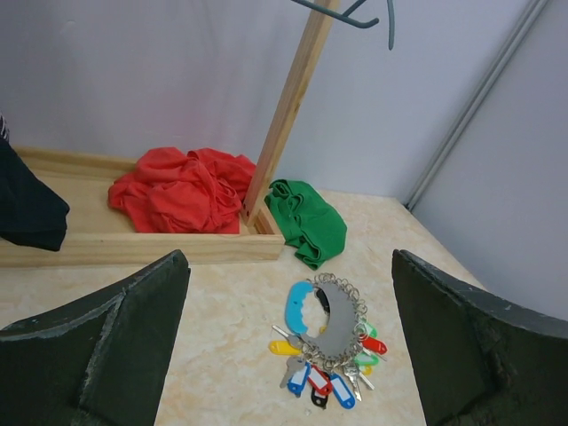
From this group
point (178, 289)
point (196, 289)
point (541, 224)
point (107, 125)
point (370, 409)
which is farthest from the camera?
point (541, 224)

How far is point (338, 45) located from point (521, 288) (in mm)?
707

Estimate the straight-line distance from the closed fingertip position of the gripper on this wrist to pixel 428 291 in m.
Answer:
0.059

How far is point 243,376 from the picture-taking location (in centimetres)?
43.8

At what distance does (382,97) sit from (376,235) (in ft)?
1.104

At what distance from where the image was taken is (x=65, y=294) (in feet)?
1.453

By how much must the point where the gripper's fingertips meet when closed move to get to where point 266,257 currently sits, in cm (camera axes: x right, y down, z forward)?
(-4.0, 6.1, 47.7)

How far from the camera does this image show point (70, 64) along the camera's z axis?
559 millimetres

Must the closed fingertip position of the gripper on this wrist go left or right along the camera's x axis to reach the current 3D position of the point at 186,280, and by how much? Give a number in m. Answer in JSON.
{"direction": "left", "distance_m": 0.044}

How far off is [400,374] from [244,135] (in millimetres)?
549

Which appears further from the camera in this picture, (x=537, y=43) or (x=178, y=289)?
(x=537, y=43)

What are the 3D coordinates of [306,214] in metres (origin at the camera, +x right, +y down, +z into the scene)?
(0.039, 0.002, 0.756)

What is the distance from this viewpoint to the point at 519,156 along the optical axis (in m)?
0.843

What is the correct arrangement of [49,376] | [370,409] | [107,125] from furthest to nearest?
[107,125]
[370,409]
[49,376]

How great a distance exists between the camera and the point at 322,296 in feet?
1.992

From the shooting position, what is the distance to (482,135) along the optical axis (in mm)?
929

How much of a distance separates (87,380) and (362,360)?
0.506 meters

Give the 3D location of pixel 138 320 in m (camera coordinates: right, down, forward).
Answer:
(-0.043, 0.031, 0.099)

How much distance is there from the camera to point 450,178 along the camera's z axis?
1.007 meters

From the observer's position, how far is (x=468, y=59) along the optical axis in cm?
85.8

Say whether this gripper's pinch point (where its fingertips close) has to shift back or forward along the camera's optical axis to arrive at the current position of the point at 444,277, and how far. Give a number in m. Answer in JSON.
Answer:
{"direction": "back", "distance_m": 0.036}

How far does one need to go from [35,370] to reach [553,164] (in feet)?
3.209

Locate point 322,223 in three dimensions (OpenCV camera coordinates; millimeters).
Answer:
(73, 21, 748)

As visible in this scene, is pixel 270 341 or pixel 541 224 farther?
pixel 541 224

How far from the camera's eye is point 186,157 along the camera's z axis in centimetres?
65.2

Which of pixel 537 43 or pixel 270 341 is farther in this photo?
pixel 537 43

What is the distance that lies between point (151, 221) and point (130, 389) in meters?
0.495
